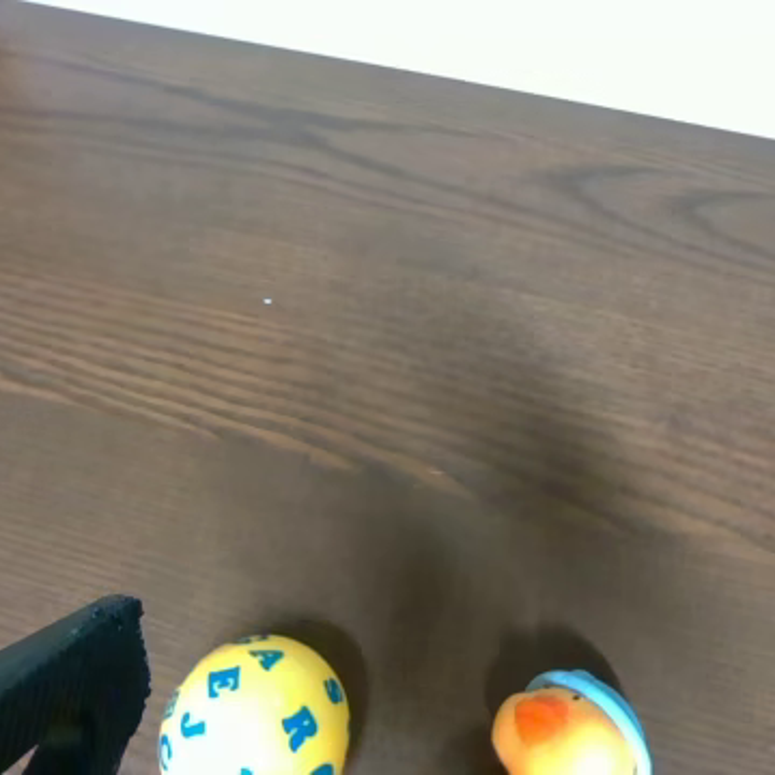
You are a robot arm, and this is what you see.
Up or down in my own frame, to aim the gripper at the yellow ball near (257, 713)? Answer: down
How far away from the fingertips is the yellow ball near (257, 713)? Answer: 17.0 cm
